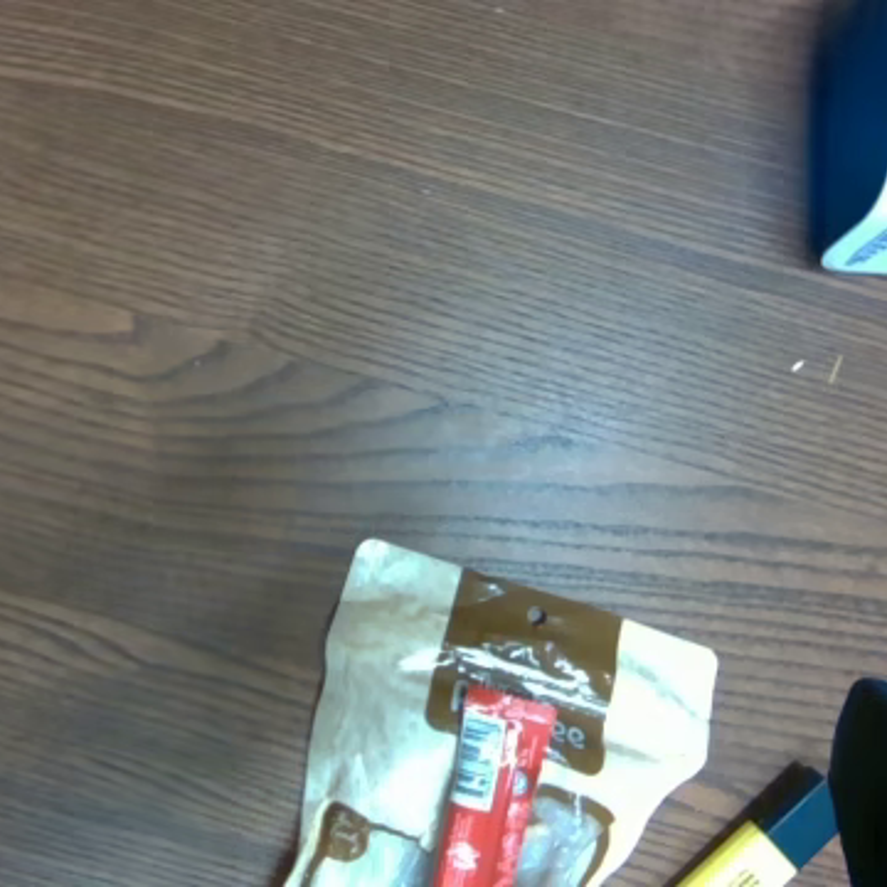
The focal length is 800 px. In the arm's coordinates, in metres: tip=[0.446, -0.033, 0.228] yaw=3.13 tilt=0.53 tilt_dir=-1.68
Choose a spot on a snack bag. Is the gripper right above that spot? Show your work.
Snack bag: pixel (442, 629)
Where the gripper would land: (359, 568)
Offset right in the picture ≈ 0.033 m
Offset up in the picture ≈ -0.023 m
Picture right, in the arm's axes = (cos(yaw), sin(yaw)) = (cos(3.13), sin(3.13)) = (-1.000, 0.012)
Picture up, in the arm's axes = (-sin(yaw), cos(yaw)) = (-0.012, -1.000)
Move = offset right × picture right + offset up × picture up = 0.033 × (-1.000, 0.012) + (-0.023) × (-0.012, -1.000) = (-0.033, 0.023) m
New position = tip + move = (0.446, -0.033) + (-0.033, 0.023) = (0.413, -0.010) m
Distance to move = √((-0.033)² + 0.023²) = 0.040 m
Lined up (within 0.02 m)? 0.040 ≥ 0.02, so no
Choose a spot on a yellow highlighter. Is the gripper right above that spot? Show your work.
Yellow highlighter: pixel (774, 841)
Where the gripper would land: (359, 568)
Offset right in the picture ≈ 0.165 m
Offset up in the picture ≈ -0.105 m
Picture right, in the arm's axes = (cos(yaw), sin(yaw)) = (cos(3.13), sin(3.13)) = (-1.000, 0.012)
Picture up, in the arm's axes = (-sin(yaw), cos(yaw)) = (-0.012, -1.000)
Move = offset right × picture right + offset up × picture up = 0.165 × (-1.000, 0.012) + (-0.105) × (-0.012, -1.000) = (-0.164, 0.107) m
New position = tip + move = (0.446, -0.033) + (-0.164, 0.107) = (0.282, 0.074) m
Distance to move = √((-0.164)² + 0.107²) = 0.196 m
Lined up (within 0.02 m)? 0.196 ≥ 0.02, so no
